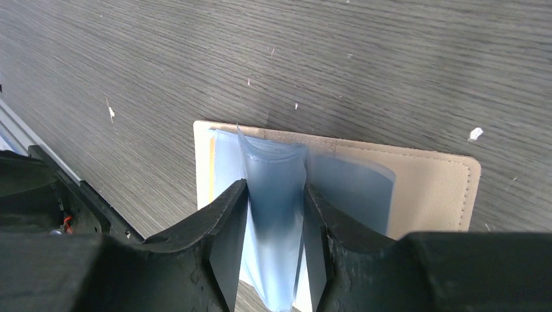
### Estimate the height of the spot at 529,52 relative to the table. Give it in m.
Its height is 0.000 m.

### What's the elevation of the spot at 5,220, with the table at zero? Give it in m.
It's 0.066 m up.

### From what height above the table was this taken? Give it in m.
It's 0.132 m up.

